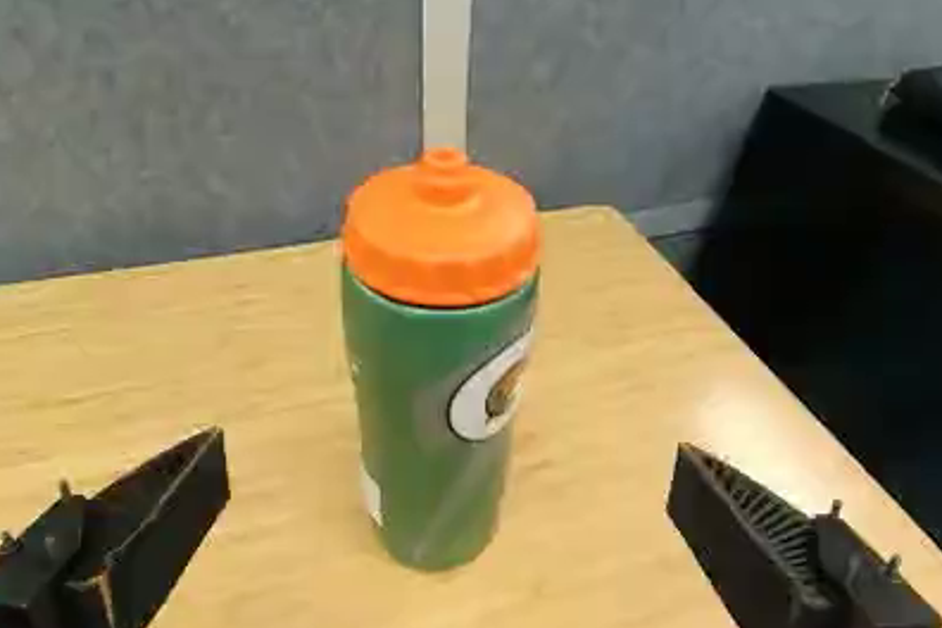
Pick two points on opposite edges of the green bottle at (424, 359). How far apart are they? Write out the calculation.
Actual span ≈ 6.7 cm
Opposite edges: (350, 359), (526, 359)
Apparent span = 526 - 350 = 176 px
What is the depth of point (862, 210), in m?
0.514
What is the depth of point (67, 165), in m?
0.457
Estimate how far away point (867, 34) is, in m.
0.588
